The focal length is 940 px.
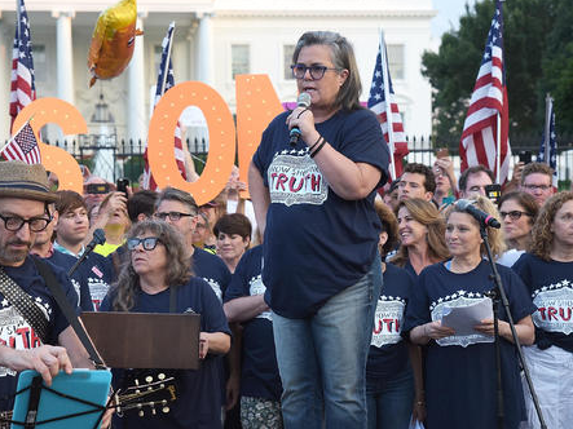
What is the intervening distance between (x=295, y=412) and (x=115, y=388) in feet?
4.94

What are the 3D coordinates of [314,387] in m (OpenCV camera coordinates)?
(0.13, 0.77, 4.21)

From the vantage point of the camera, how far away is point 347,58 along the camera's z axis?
4.26 m

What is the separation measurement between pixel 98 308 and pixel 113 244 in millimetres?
1639

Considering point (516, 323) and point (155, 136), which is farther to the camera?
point (155, 136)

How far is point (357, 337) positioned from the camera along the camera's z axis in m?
4.14

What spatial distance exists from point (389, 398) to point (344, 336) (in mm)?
2209

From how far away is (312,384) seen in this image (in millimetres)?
4207

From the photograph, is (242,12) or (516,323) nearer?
(516,323)

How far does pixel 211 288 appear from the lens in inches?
231

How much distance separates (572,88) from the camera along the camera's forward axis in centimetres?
3672

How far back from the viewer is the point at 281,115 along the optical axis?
442cm

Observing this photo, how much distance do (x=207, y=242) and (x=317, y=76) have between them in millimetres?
4344

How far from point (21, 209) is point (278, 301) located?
3.79ft

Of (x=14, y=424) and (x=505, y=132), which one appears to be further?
(x=505, y=132)

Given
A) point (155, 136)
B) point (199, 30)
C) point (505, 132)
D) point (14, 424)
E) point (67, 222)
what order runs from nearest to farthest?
1. point (14, 424)
2. point (67, 222)
3. point (155, 136)
4. point (505, 132)
5. point (199, 30)

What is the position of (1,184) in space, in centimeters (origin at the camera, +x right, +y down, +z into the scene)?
(-117, -13, 389)

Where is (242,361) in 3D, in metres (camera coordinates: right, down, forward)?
(-0.31, 1.04, 6.69)

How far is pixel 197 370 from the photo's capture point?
17.9 feet

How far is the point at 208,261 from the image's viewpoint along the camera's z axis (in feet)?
21.9

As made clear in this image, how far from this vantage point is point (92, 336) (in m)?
5.11

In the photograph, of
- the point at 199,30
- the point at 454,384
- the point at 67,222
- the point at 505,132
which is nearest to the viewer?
the point at 454,384

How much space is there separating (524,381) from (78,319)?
3503 mm
